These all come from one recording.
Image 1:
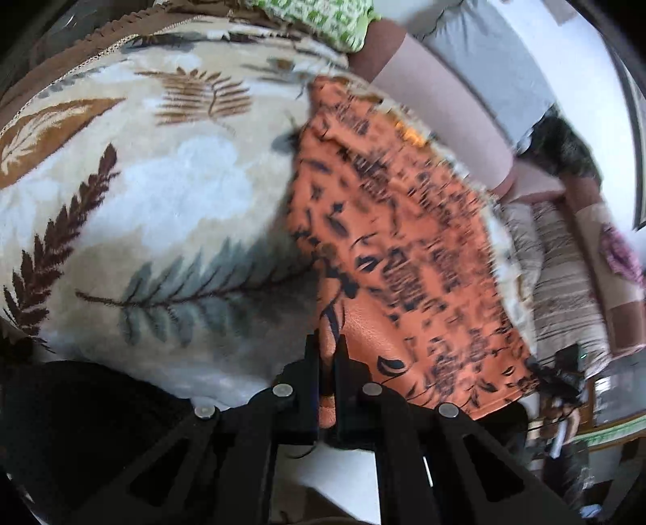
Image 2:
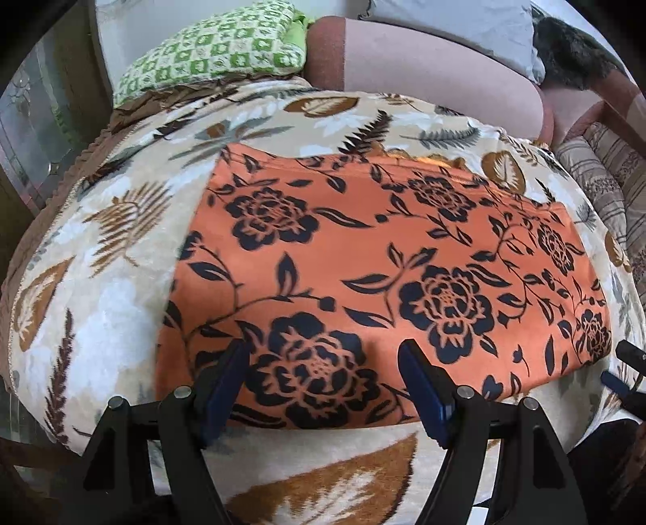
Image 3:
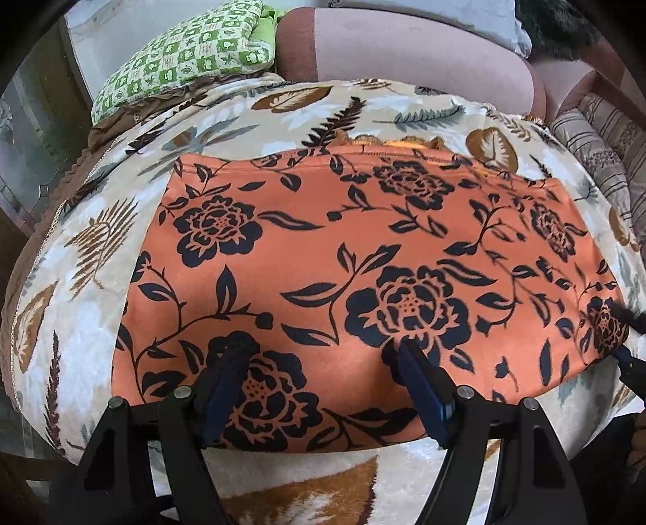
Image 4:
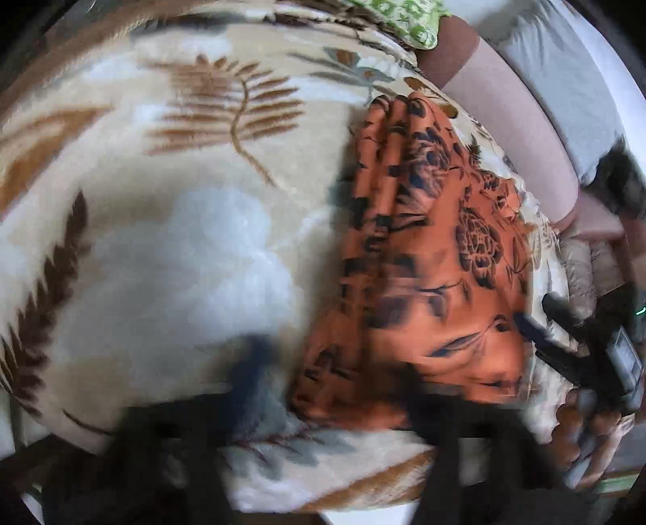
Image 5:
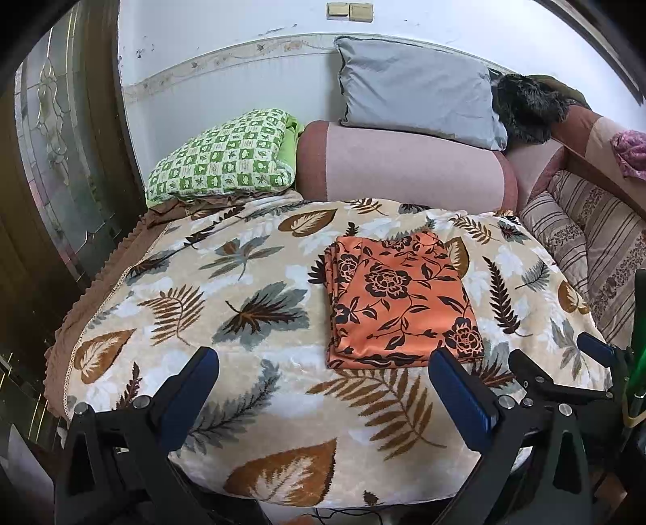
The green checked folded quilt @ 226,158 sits 62.1 cm from the camera.
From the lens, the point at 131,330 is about 36.3 cm away.
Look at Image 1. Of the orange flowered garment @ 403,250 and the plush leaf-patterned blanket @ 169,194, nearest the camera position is the plush leaf-patterned blanket.
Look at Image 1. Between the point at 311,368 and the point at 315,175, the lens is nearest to the point at 311,368.
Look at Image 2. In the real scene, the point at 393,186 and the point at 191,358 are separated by 23.3 cm, point to point.
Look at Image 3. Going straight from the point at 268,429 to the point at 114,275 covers 21.2 cm.
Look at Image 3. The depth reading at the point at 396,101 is 35.5 cm.
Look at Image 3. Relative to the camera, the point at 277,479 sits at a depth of 11.9 cm.
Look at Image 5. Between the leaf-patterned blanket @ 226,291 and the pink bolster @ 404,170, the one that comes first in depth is the leaf-patterned blanket.
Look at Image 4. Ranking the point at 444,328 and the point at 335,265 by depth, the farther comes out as the point at 335,265.
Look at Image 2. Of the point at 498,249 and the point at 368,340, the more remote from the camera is the point at 498,249.
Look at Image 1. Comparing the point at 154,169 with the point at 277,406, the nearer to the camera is the point at 277,406.
